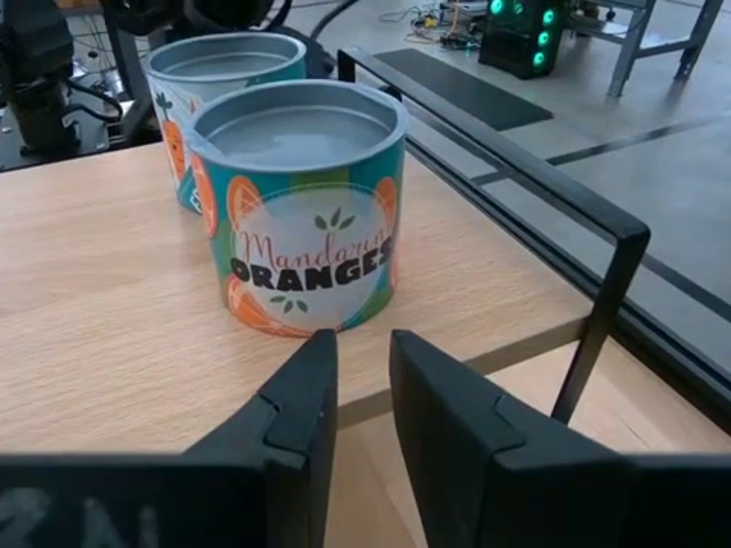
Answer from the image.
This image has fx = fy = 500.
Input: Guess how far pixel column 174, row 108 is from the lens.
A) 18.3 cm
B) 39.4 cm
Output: A) 18.3 cm
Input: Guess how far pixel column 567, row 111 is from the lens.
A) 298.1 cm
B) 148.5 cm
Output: A) 298.1 cm
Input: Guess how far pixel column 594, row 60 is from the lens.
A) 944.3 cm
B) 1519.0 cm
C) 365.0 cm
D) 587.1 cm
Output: C) 365.0 cm
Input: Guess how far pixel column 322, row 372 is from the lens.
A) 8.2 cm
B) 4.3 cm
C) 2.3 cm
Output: A) 8.2 cm
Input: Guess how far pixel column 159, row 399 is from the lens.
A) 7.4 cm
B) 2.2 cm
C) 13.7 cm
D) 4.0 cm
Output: C) 13.7 cm
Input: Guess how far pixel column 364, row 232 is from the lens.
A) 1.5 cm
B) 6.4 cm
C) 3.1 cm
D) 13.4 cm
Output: D) 13.4 cm
